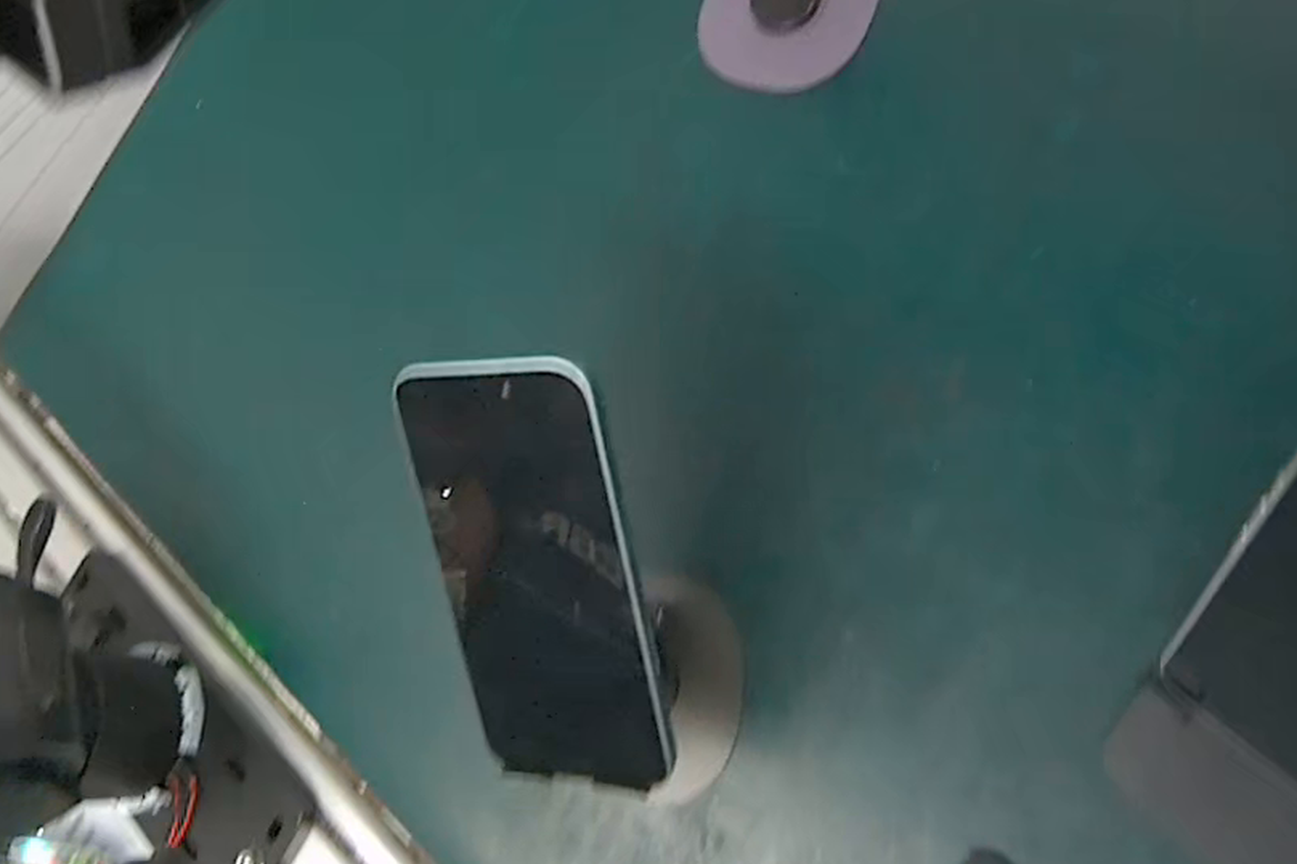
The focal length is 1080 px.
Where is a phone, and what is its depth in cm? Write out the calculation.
Position in the image: (500, 424)
Edges: (483, 361), (592, 779)
Size in pixels = √((592 − 483)² + (779 − 361)²) = 432 px
True size ≈ 14.3 cm
Distance from the camera = focal length × true size / size in pixels = 1080 × 14.3 / 432 = 35.8 cm
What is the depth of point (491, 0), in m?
0.586
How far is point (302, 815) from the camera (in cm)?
47.9
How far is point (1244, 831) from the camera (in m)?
0.334
